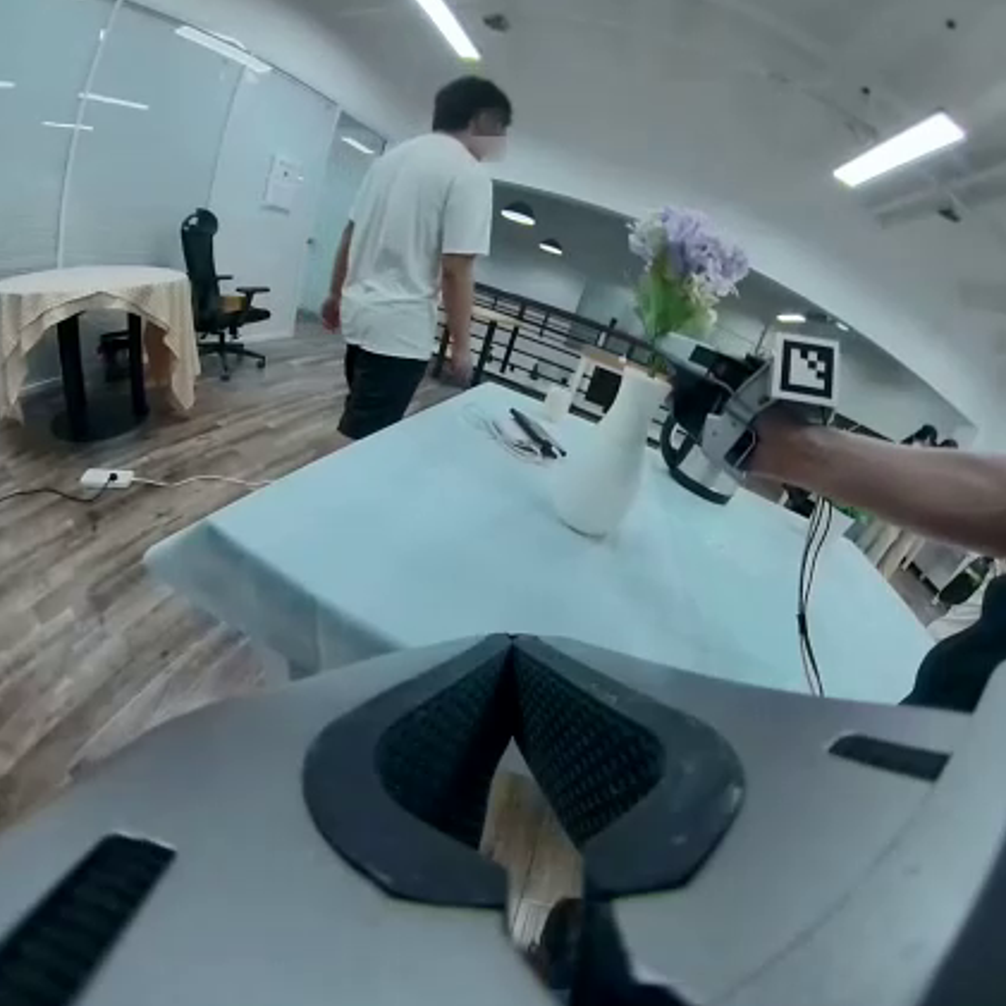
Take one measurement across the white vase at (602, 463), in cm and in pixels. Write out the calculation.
Physical size ≈ 20.0 cm
Edges: (574, 529), (642, 371)
Apparent size = √((642 − 574)² + (529 − 371)²) = 172 px
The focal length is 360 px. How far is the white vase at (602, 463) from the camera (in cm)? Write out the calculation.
Depth = focal length × physical size ÷ apparent size = 360 × 20.0 ÷ 172 = 41.9 cm
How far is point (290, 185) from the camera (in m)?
2.457
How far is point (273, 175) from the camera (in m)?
2.246
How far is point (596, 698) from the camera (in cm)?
7.1
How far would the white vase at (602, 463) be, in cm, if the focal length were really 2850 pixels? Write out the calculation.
Depth = focal length × physical size ÷ apparent size = 2850 × 20.0 ÷ 172 = 331.4 cm
